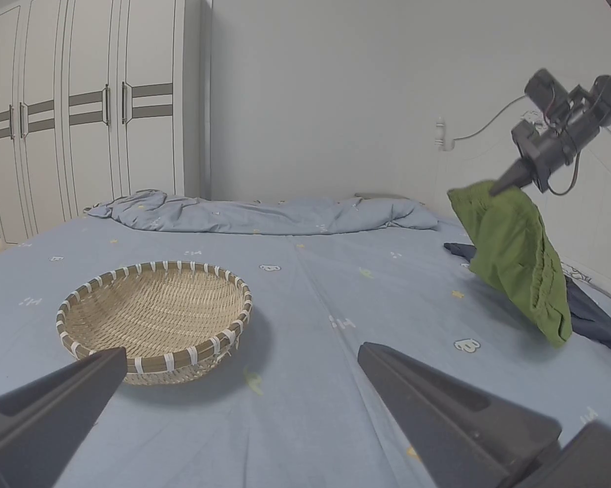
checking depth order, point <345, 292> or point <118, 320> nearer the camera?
point <118, 320>
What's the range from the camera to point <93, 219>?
86.0 cm
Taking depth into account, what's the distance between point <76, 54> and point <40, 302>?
152.6 cm
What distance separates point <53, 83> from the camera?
84.3 cm
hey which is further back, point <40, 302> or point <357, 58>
point <357, 58>
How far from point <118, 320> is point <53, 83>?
166.0 cm
